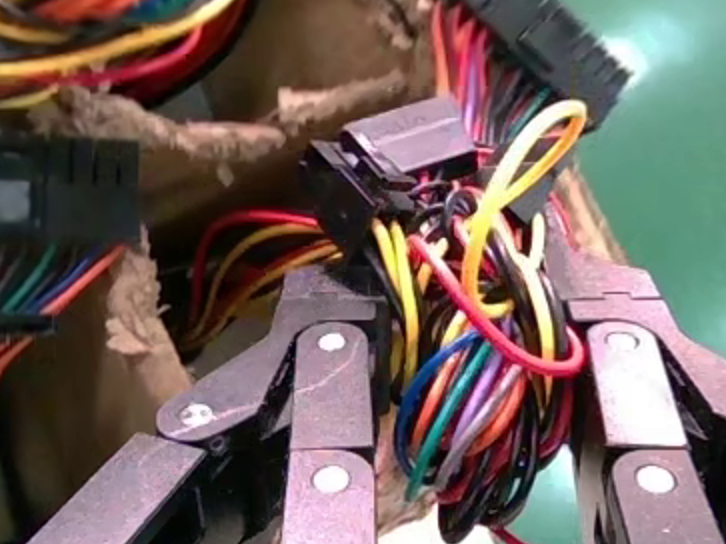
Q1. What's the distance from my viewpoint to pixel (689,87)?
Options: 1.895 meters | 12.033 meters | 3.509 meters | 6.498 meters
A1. 1.895 meters

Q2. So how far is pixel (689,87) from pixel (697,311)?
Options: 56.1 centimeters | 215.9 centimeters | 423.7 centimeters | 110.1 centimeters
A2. 56.1 centimeters

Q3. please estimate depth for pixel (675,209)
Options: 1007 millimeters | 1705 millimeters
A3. 1705 millimeters

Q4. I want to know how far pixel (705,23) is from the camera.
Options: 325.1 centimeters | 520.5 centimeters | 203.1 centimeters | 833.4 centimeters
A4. 203.1 centimeters

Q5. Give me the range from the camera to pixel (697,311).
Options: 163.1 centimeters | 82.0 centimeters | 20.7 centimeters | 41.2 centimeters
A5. 163.1 centimeters

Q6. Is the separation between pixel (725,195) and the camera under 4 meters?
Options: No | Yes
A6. Yes

